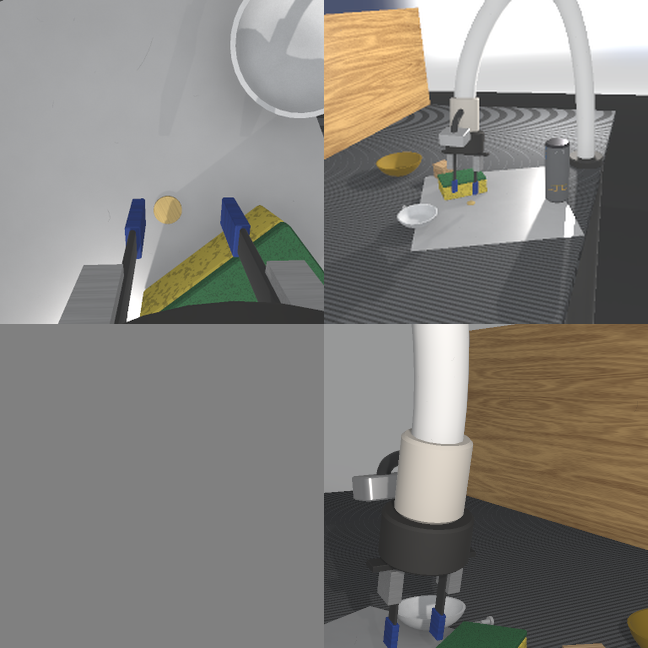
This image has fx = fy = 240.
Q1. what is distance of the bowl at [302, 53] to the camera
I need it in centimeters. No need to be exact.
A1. 15

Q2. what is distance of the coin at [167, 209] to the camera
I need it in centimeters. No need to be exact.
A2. 16

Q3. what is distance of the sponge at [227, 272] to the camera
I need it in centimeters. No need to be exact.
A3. 13

